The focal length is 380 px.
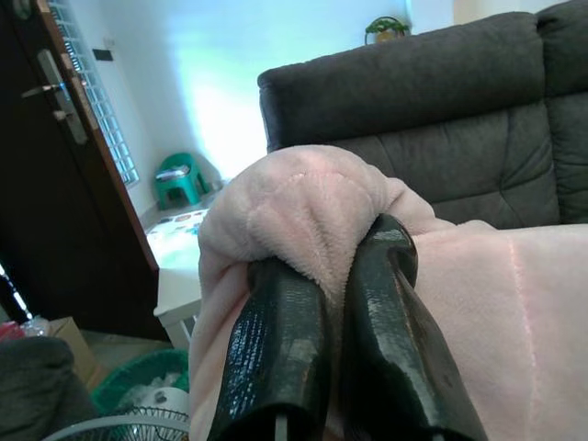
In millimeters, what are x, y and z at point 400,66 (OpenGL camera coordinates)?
(240, 358, -884)

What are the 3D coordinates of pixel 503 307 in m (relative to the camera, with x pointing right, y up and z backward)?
(0.051, -0.022, -0.092)

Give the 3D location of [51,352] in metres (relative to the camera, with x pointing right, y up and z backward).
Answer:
(-0.456, -0.249, -0.684)

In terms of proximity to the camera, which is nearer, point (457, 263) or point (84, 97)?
point (457, 263)

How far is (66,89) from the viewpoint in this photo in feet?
3.803

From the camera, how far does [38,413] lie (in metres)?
0.609

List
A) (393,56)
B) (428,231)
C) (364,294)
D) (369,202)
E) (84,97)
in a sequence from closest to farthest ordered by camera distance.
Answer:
(364,294) < (369,202) < (428,231) < (393,56) < (84,97)

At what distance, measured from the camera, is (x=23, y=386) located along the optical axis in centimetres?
61.4

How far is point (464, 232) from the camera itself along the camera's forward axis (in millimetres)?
112

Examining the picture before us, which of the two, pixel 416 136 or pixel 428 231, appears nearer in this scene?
pixel 428 231

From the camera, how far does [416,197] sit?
0.120 meters

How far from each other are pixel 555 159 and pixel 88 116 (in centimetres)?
135.1

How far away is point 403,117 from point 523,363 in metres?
0.895

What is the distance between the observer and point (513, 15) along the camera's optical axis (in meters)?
0.922

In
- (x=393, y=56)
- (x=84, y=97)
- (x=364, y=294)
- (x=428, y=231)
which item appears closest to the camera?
(x=364, y=294)

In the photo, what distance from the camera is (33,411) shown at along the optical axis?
0.603 metres

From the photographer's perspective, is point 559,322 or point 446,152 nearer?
point 559,322

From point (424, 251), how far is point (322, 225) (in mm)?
49

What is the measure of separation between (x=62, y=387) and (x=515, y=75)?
46.12 inches

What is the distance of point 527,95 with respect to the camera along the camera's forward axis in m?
0.918

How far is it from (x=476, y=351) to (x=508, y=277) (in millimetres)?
23

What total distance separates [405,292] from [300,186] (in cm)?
2.9

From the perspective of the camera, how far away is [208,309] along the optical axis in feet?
0.386
